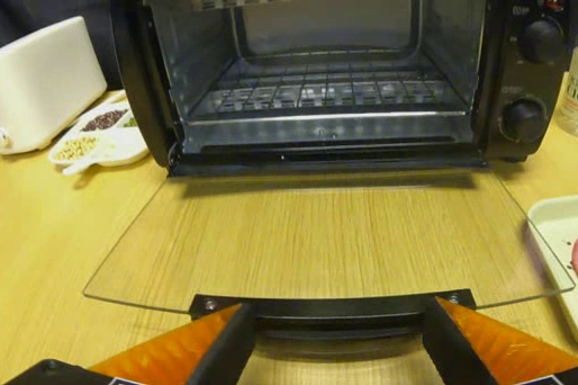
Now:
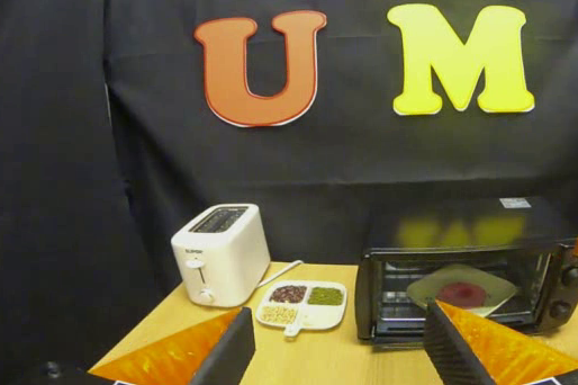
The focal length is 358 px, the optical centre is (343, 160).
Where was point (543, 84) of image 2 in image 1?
out of view
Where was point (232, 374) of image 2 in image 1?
on the gripper
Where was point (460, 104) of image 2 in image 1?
out of view
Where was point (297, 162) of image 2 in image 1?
out of view
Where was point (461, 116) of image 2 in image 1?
out of view
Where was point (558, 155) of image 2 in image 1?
out of view
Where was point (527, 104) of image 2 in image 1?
out of view
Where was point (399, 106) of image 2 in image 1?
out of view
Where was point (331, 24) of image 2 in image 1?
out of view
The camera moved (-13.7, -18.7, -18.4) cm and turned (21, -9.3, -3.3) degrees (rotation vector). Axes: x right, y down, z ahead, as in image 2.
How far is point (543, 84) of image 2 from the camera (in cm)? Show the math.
In image 1: out of view, so can't triangulate
Estimated depth ≈ 72.4 cm
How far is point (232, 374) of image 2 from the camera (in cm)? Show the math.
In image 1: it moves with the camera, so can't triangulate
Estimated depth ≈ 10.8 cm
